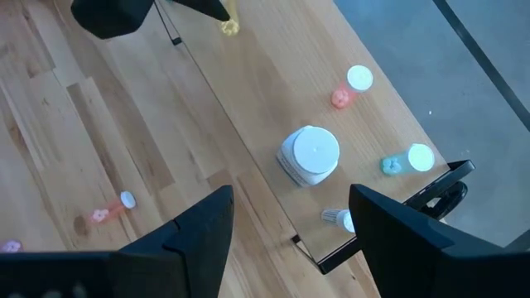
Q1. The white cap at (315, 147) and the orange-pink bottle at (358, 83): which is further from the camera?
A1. the orange-pink bottle

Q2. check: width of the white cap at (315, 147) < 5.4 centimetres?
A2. yes

